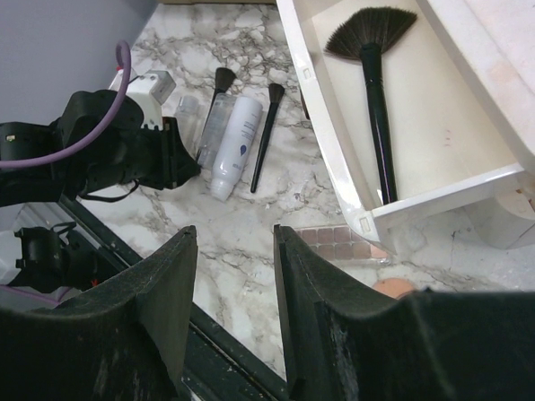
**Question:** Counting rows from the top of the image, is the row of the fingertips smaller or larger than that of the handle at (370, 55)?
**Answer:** The row number is larger for the fingertips.

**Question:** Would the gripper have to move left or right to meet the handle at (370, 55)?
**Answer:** The side of the gripper that the handle at (370, 55) is on is the right.

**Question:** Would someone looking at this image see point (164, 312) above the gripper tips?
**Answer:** No.

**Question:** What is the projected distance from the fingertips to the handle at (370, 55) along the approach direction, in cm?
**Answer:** The approach depth from the fingertips to the handle at (370, 55) is about 19.9 cm.

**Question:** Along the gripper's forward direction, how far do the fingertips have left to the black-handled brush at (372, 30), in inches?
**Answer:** Measured along the approach axis, the fingertips are short of the black-handled brush at (372, 30) by 8.8 in.

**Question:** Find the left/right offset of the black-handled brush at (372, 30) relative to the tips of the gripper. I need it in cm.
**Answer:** Measured left/right from the fingertips, the black-handled brush at (372, 30) sits 11.4 cm right.

